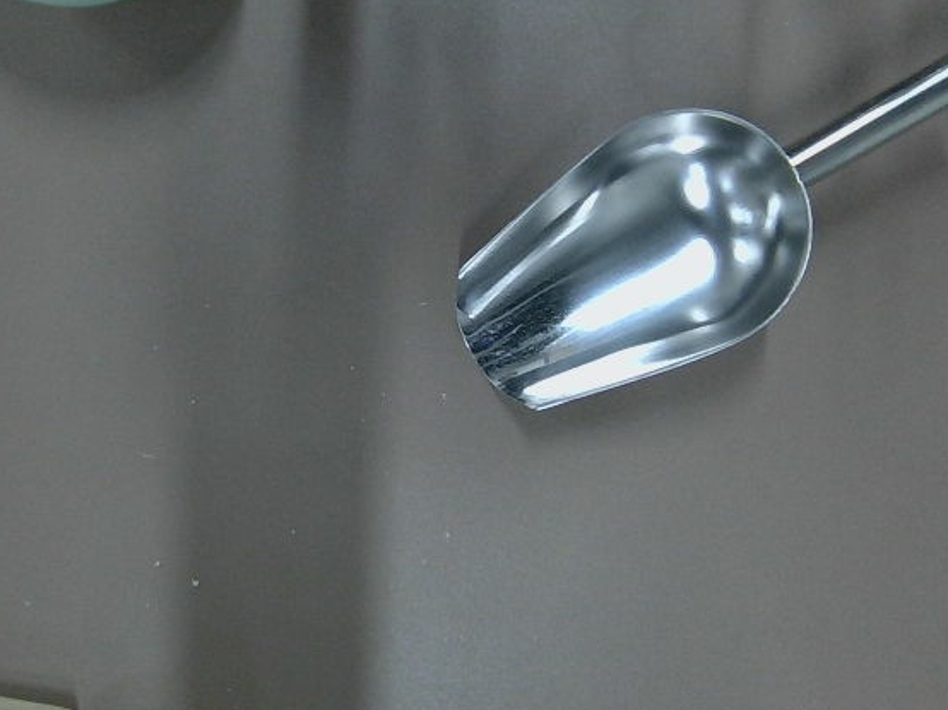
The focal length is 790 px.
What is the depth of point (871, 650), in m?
0.357
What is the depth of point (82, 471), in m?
0.365
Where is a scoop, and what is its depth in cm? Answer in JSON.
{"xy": [644, 259], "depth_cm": 33.3}
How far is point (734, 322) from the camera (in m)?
0.325
